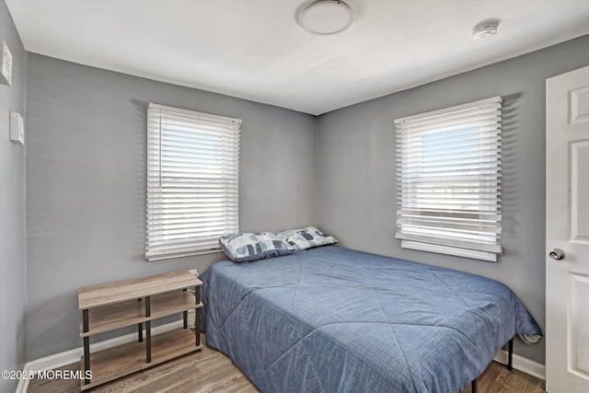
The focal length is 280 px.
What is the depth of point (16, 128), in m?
1.72
